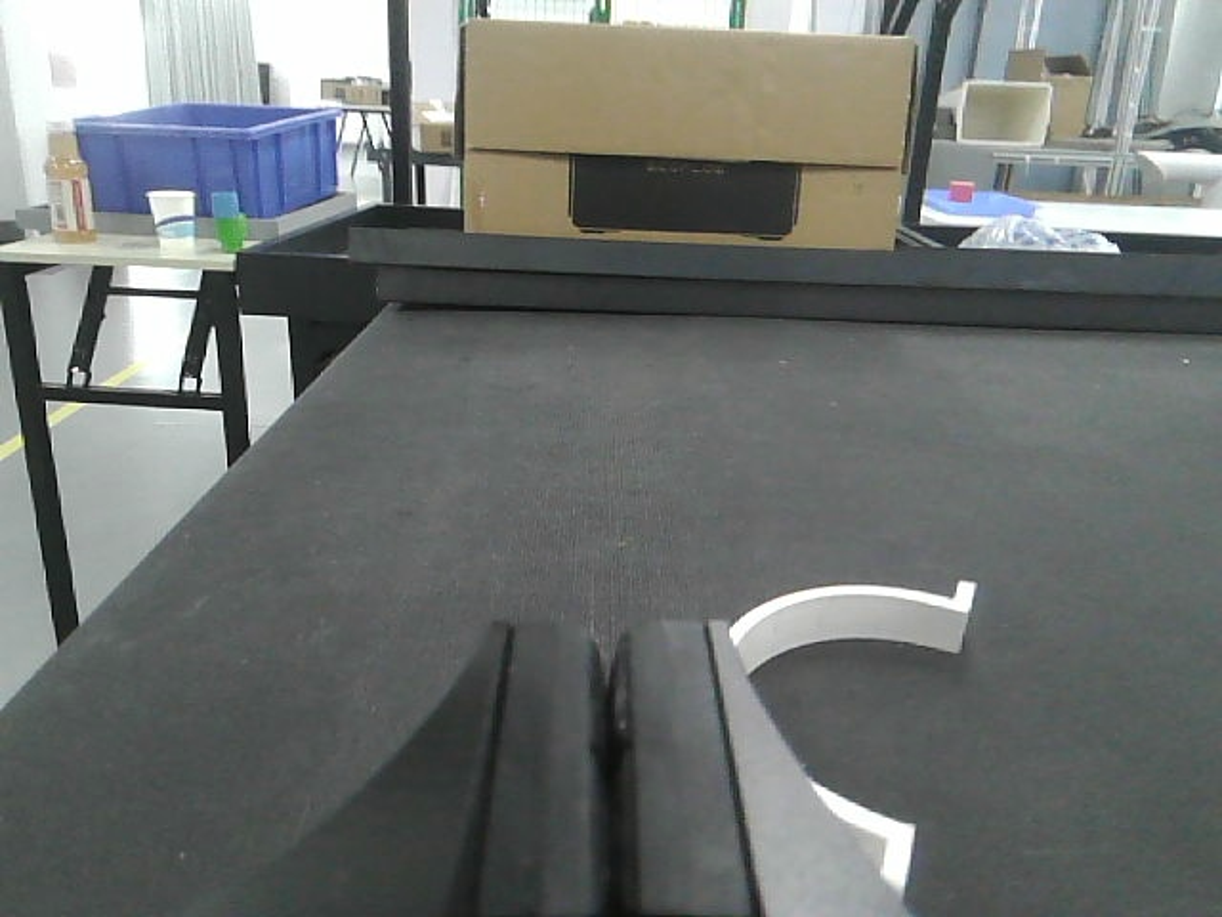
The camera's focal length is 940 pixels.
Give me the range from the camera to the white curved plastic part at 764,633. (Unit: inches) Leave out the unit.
16.2
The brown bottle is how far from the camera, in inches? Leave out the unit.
60.0
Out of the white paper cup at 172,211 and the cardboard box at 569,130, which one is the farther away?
white paper cup
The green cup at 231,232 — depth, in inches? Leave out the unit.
58.3
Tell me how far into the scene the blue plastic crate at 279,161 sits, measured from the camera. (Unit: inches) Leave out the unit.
64.3
